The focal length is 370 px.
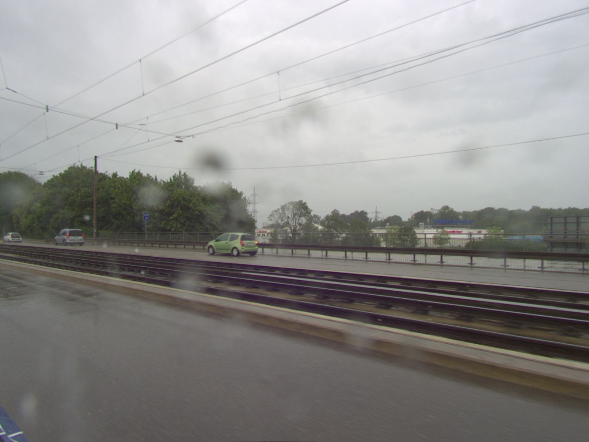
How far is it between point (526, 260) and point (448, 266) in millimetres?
4710

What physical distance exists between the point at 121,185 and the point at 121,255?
3753cm

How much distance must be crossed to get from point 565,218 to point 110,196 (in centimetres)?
5409

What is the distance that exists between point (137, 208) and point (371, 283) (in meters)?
40.2

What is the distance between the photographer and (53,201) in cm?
6169

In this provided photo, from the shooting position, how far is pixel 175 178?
4976cm

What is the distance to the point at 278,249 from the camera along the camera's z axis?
79.4ft

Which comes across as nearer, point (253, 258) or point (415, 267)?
point (415, 267)

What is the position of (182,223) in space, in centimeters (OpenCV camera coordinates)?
(-1351, 29, 4339)

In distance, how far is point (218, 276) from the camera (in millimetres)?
10894

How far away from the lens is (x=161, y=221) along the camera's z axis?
150ft

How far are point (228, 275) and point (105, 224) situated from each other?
49.9 m

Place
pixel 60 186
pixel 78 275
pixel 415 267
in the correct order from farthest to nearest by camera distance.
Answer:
pixel 60 186, pixel 415 267, pixel 78 275

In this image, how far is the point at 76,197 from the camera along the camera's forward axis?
57503mm

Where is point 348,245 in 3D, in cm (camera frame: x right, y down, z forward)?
(364, 165, 2517)

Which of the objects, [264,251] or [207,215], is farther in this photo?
[207,215]

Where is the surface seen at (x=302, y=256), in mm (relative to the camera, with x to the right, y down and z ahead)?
(456, 2128, 22471)

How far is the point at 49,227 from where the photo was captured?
5609 cm

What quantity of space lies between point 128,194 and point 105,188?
13.0 feet

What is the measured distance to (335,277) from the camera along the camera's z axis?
11.4 m

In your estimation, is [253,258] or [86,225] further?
[86,225]

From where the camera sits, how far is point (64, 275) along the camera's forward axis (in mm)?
10511

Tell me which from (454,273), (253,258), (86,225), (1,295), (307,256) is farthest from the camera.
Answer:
(86,225)
